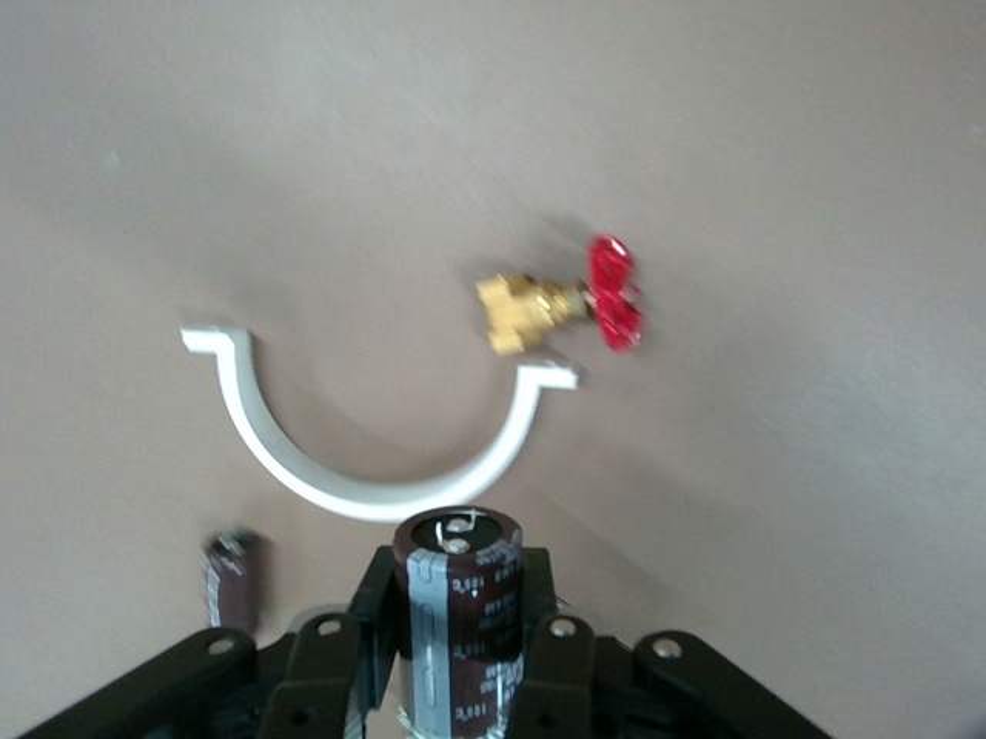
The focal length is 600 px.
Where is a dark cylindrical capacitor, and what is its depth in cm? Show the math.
Position in the image: (234, 553)
Opposite edges: (205, 581), (261, 581)
Size in pixels = 261 - 205 = 56 px
Physical size ≈ 3.1 cm
Distance = focal length * physical size / size in pixels = 600 * 3.1 / 56 = 33.2 cm
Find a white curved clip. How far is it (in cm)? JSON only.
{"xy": [358, 499], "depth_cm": 31.8}
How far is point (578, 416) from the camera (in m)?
0.313
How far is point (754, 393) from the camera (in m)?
0.300
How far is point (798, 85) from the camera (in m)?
0.263
